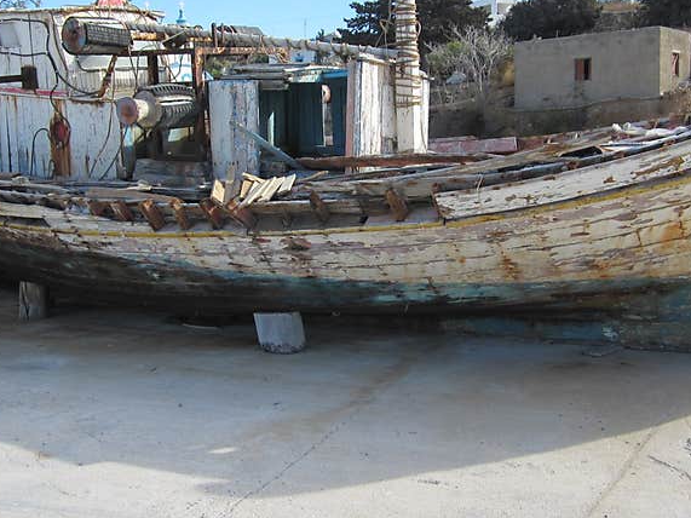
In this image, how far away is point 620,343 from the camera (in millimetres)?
6399

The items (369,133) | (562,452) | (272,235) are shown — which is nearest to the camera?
(562,452)

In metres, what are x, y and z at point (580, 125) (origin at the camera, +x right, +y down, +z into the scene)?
(6.09, -3.46, 21.89)

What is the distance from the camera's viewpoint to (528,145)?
23.8 ft

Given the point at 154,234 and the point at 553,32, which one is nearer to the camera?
the point at 154,234

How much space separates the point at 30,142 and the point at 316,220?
3876 mm

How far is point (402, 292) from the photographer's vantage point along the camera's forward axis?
649cm

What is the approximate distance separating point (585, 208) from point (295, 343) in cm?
271

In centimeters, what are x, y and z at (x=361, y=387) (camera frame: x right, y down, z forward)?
(11, 92, 598)

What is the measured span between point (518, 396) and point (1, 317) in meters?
5.83

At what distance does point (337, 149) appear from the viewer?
8.20 meters

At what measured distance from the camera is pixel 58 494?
4.26 metres

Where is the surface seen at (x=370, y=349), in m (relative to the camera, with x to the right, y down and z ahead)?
(0.21, 0.76, 7.03)

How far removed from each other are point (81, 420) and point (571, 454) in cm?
306

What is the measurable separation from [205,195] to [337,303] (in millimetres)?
1389

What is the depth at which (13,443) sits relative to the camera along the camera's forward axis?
4.99 metres

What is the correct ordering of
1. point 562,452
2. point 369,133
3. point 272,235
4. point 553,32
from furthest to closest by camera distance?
point 553,32 > point 369,133 > point 272,235 > point 562,452

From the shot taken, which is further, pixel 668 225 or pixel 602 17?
pixel 602 17

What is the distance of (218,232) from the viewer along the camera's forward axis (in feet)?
21.5

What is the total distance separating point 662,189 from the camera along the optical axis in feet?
16.8

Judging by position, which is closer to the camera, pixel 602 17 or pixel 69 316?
pixel 69 316

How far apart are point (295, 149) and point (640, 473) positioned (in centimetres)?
504

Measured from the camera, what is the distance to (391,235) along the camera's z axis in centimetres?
597
